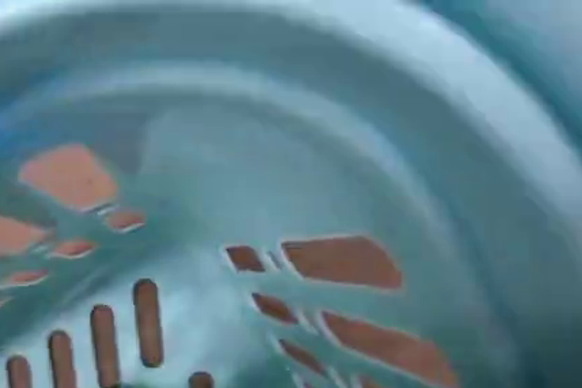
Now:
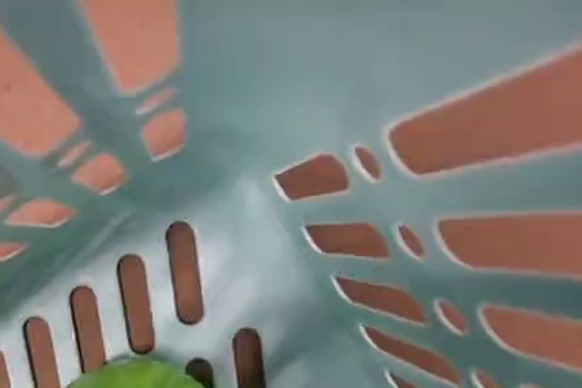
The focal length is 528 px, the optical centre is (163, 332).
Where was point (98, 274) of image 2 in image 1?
[73, 321]
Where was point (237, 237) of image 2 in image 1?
[194, 294]
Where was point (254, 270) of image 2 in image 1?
[208, 323]
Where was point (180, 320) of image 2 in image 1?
[143, 363]
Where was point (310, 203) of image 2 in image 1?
[248, 275]
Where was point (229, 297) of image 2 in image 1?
[186, 345]
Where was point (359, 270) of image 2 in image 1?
[283, 331]
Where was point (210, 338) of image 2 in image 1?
[169, 379]
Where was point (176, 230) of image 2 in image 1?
[141, 287]
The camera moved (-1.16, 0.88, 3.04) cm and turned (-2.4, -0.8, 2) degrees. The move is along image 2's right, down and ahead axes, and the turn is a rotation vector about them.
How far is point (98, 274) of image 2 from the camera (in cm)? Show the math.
Same point in image 1: (73, 321)
Lens distortion: small
Corrected for the turn = (73, 321) rotated by (2.4, 0.8, -2) degrees = (80, 302)
Disparity in y = 302 − 274 = 28 px
Pixels from centre = 302 − 332 = -30 px
Depth = (focal length × move down − pixels from centre × move ahead) / disparity = (528 × 0.88 − (-30) × 3.04) / 28 = (464.64 − (-91.2)) / 28 = 555.84 / 28 = 19.9 cm
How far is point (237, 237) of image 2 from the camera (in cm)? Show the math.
Same point in image 1: (194, 294)
Lens distortion: small
Corrected for the turn = (194, 294) rotated by (2.4, 0.8, -2) degrees = (200, 270)
Disparity in x = 200 − 237 = -37 px
Pixels from centre = 200 − 163 = 37 px
Depth = (focal length × move right − pixels from centre × move ahead) / disparity = (528 × (-1.16) − 37 × 3.04) / (-37) = (-612.48 − 112.48) / (-37) = -724.96 / (-37) = 19.6 cm
